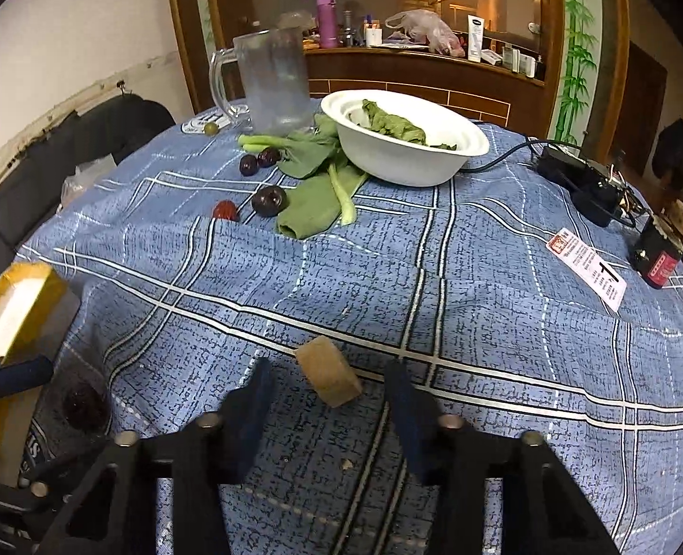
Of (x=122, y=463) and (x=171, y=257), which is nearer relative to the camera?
(x=122, y=463)

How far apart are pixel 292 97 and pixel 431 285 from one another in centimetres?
26.3

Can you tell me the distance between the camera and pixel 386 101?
0.257 m

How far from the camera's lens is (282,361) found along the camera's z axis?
0.444ft

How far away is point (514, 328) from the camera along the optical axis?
0.142m

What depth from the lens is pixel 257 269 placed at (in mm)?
175

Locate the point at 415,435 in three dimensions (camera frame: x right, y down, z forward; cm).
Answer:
(2.2, 4.5, 7.1)

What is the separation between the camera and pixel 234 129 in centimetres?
36.8

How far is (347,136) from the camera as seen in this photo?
0.209 metres

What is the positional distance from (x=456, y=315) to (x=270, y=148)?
0.797 ft

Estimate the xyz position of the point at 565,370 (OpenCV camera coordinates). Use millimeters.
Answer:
(128, 50, 120)

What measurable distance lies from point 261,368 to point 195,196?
0.703 ft

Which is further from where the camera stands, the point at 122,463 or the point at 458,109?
the point at 458,109

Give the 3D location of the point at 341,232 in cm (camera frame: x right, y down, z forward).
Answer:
(0.0, -3.0, 19.2)

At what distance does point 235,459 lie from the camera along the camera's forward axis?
6.1 centimetres

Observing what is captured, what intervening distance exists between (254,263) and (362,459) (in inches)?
5.14

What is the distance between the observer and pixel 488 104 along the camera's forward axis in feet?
2.257

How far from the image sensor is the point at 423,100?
0.260 m

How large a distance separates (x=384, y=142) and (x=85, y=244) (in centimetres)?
27.4

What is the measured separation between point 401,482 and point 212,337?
0.392ft

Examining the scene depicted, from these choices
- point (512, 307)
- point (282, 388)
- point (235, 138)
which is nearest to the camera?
point (282, 388)

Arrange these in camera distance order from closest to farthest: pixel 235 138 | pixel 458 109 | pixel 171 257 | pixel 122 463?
pixel 122 463
pixel 171 257
pixel 235 138
pixel 458 109

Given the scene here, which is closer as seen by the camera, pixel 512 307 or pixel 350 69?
pixel 512 307
